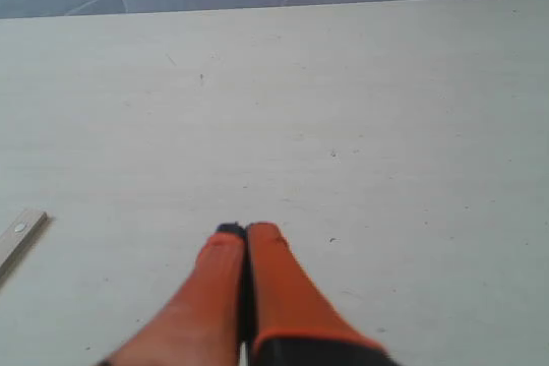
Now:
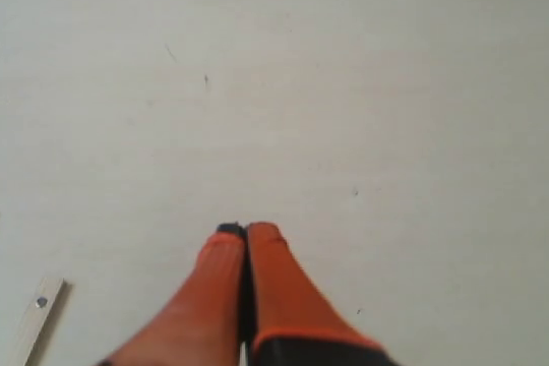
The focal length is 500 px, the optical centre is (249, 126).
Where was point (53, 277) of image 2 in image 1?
[33, 210]
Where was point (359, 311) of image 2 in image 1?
[333, 234]
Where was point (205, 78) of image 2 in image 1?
[200, 73]
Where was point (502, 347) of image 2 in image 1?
[478, 261]
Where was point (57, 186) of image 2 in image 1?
[50, 146]
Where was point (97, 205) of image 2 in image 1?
[86, 159]
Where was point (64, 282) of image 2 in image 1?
[44, 215]
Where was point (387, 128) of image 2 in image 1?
[366, 104]
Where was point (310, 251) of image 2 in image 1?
[288, 190]
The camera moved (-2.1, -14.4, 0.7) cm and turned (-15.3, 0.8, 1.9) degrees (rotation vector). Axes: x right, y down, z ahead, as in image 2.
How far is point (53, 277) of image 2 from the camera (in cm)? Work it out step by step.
Same point in image 1: (33, 210)
Lens distortion: small
Corrected for the turn = (33, 210) rotated by (15.3, -0.8, -1.9) degrees = (28, 83)
Parallax in y = 83 − 277 = -194 px
Pixels from centre = 83 − 126 = -43 px
Depth = (focal length × move down − pixels from centre × move ahead) ÷ parallax = (500 × (-14.4) − (-43) × 0.7) ÷ (-194) = (-7200 − (-30.1)) ÷ (-194) = -7169.9 ÷ (-194) = 37.0 cm
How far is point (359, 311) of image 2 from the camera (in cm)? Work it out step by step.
Same point in image 1: (333, 234)
Lens distortion: small
Corrected for the turn = (333, 234) rotated by (15.3, -0.8, -1.9) degrees = (325, 96)
Parallax in y = 96 − 311 = -215 px
Pixels from centre = 96 − 126 = -30 px
Depth = (focal length × move down − pixels from centre × move ahead) ÷ parallax = (500 × (-14.4) − (-30) × 0.7) ÷ (-215) = (-7200 − (-21)) ÷ (-215) = -7179 ÷ (-215) = 33.4 cm
